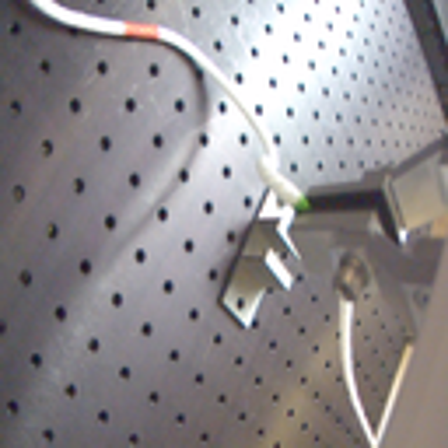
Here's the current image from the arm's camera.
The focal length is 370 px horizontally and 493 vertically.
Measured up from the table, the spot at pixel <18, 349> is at 0.0 centimeters.
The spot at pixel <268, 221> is 1.5 centimeters above the table.
